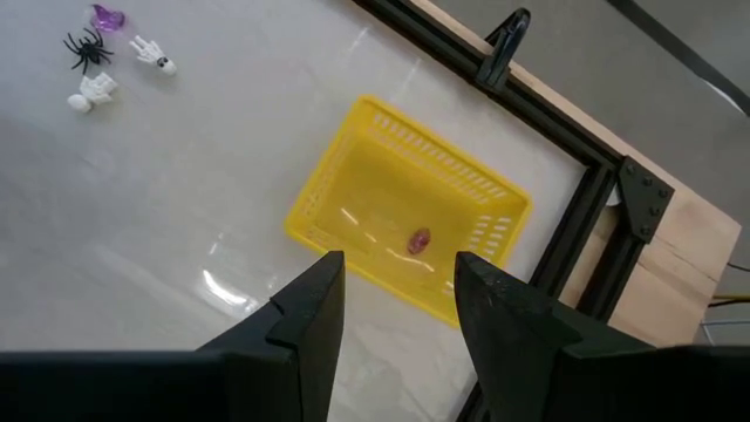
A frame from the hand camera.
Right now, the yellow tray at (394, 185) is 0.218 m from the gripper tips.
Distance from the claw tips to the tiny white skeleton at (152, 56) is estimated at 0.285 m.
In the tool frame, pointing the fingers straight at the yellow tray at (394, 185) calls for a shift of 0.007 m right and 0.038 m down.
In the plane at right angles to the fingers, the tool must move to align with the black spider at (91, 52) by 0.224 m left and 0.068 m up.
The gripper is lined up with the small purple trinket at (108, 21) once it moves 0.214 m left and 0.090 m up.
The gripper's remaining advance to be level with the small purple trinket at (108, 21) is 0.225 m.
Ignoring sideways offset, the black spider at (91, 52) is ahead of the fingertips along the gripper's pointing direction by 0.214 m.
